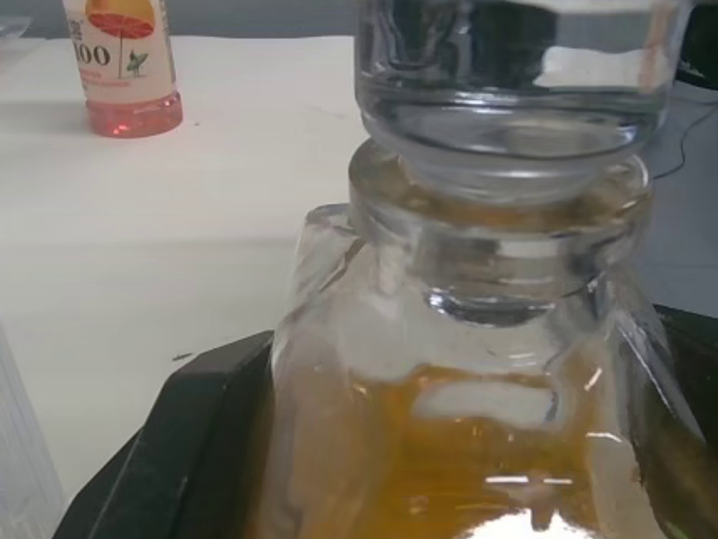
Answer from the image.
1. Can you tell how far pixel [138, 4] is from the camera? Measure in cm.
42.4 cm
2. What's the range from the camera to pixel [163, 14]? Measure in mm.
445 mm
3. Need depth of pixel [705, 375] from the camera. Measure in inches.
2.8 in
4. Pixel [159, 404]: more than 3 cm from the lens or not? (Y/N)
Y
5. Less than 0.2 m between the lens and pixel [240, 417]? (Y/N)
Y
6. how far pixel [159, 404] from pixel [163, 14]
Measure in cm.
42.9 cm
